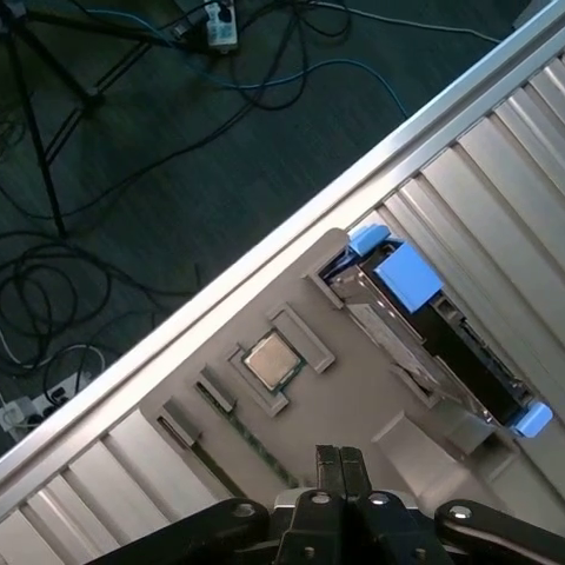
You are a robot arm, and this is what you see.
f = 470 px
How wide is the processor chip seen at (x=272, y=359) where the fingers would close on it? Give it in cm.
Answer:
3.2 centimeters
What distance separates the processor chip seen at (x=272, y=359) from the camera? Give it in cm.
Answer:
34.5 centimeters
